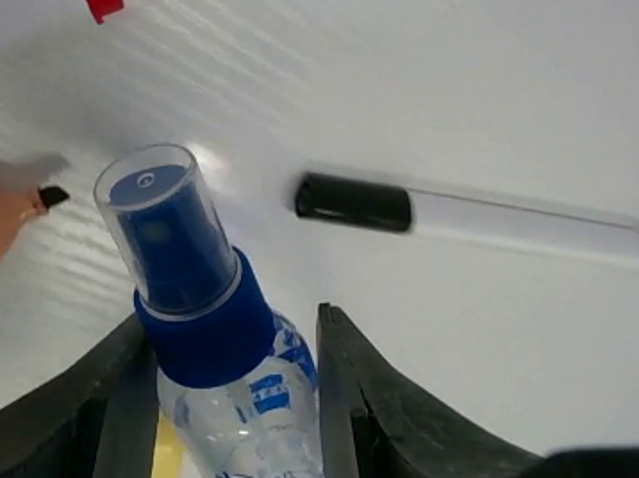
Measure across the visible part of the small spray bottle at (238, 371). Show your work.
True size ≈ 3.2 cm
Edges: (166, 416), (300, 335)
Size in pixels = √((300 − 166)² + (416 − 335)²) = 157 px
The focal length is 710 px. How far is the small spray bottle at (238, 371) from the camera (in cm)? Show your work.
Depth = focal length × true size ÷ size in pixels = 710 × 3.2 ÷ 157 = 14.5 cm
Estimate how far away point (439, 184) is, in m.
0.20
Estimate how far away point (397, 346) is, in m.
0.23
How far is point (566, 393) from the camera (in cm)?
27.3
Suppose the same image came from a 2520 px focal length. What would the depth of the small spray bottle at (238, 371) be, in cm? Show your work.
Depth = focal length × true size ÷ size in pixels = 2520 × 3.2 ÷ 157 = 51.4 cm
